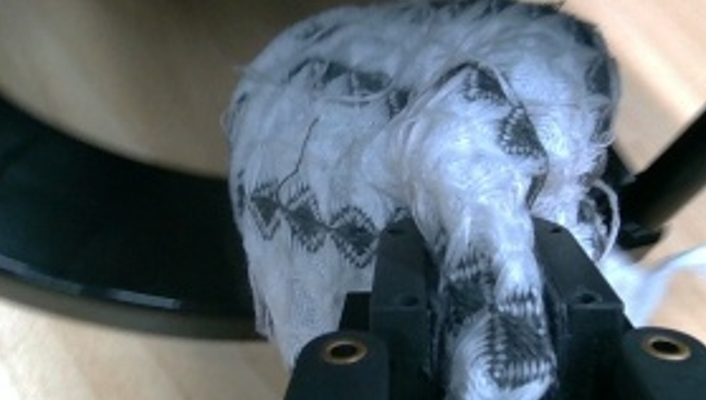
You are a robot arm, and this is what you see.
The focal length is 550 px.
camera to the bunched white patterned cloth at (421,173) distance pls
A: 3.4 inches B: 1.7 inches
A
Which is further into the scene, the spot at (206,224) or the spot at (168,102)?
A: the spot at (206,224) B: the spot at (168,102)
B
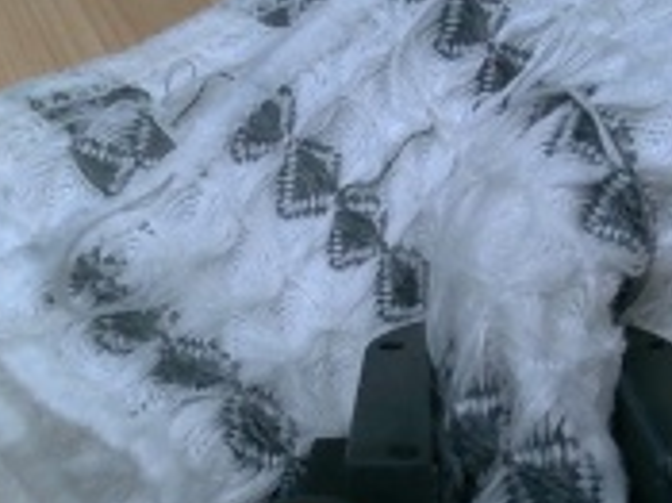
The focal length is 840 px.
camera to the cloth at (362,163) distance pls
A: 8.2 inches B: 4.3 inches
B
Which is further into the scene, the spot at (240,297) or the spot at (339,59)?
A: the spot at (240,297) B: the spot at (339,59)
B
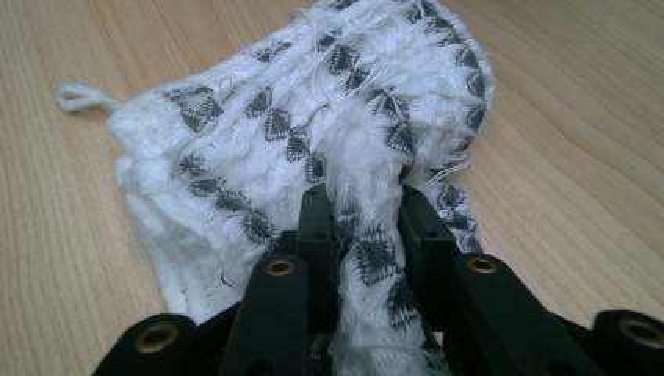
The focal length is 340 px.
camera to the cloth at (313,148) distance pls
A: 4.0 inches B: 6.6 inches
A
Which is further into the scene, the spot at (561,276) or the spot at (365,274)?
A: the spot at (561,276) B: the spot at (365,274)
A
